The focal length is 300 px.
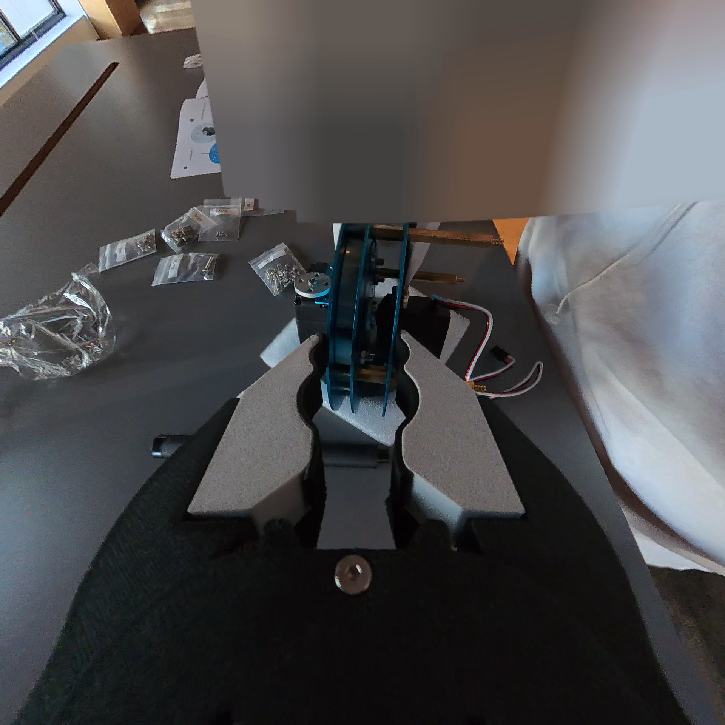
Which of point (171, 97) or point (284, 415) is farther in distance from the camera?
point (171, 97)

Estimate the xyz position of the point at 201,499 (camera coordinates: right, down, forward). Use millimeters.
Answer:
(-35, 30, 66)

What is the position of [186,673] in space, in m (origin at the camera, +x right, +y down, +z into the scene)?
(-0.023, 0.041, 0.041)

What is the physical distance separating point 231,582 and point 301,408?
1.89 inches

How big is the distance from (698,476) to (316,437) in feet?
0.692

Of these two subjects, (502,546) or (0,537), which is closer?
(502,546)

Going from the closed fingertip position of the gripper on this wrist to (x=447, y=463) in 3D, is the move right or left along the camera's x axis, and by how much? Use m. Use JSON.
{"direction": "right", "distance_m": 0.021}

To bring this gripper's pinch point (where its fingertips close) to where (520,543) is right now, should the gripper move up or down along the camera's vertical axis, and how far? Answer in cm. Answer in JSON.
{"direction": "down", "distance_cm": 4.9}

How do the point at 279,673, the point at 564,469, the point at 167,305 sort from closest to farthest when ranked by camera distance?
the point at 279,673
the point at 564,469
the point at 167,305

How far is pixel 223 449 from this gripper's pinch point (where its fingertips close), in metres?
0.091

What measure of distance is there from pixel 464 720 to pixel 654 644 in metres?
0.199

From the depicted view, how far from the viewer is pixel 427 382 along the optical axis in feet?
0.326

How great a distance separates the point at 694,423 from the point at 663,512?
0.066 meters

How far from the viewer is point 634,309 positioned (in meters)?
0.178

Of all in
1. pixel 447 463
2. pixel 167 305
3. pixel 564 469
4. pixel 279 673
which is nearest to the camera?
pixel 279 673

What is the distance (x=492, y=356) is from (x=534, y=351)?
3.2 cm

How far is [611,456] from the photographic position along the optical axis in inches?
7.87

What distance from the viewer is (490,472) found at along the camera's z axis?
0.071 m

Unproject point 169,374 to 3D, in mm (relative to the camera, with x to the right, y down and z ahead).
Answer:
(-158, 10, 250)

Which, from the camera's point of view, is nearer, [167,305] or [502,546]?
[502,546]

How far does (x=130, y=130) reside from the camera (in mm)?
466

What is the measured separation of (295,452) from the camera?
0.250 feet

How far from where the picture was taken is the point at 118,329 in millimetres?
278

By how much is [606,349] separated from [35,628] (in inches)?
15.01

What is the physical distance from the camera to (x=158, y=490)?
6.8cm

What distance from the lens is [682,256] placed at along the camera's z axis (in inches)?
6.03

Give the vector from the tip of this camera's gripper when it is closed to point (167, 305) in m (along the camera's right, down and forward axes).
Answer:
(-0.183, -0.039, 0.134)
